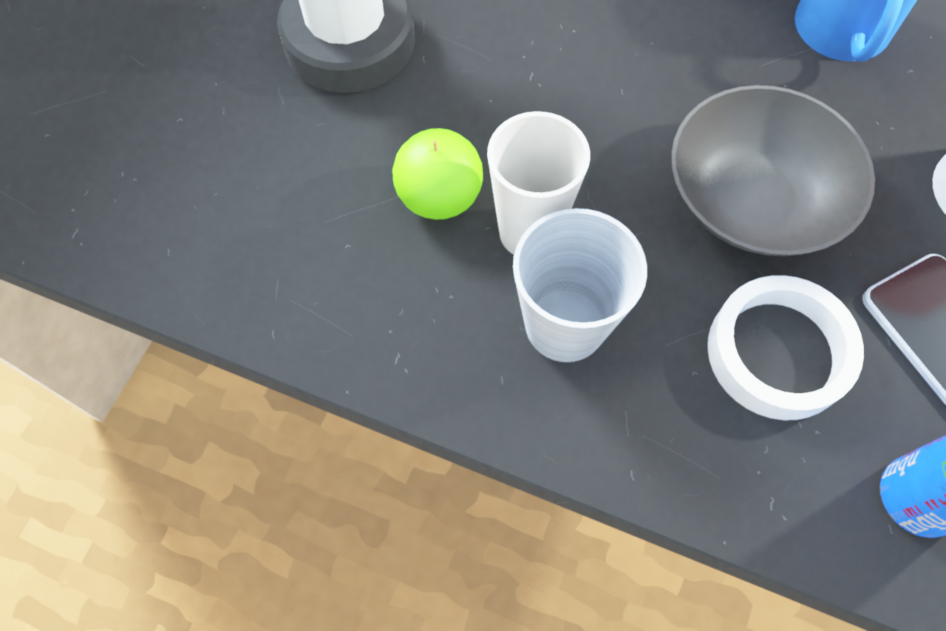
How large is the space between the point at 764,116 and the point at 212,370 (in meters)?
1.04

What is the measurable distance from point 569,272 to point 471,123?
0.542 feet

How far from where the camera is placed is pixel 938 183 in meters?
0.61

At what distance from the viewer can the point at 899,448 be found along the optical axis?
0.54m

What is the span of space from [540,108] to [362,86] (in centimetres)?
14.6

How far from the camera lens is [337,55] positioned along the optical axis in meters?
0.63

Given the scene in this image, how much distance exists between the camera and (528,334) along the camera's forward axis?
0.56 meters

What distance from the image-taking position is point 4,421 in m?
1.34

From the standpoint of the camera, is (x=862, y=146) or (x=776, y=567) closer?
(x=776, y=567)

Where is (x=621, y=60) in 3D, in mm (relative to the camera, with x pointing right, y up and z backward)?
(124, 214, -671)

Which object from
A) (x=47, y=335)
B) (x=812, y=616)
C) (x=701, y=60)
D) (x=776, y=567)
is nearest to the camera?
(x=776, y=567)

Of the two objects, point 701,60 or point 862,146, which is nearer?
point 862,146

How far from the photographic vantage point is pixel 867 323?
1.884 ft

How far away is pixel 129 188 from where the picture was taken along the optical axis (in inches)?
24.61

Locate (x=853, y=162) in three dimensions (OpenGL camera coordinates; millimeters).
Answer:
(280, 112, -590)

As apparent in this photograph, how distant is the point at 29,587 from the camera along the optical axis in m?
1.24

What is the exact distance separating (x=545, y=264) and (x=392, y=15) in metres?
0.26
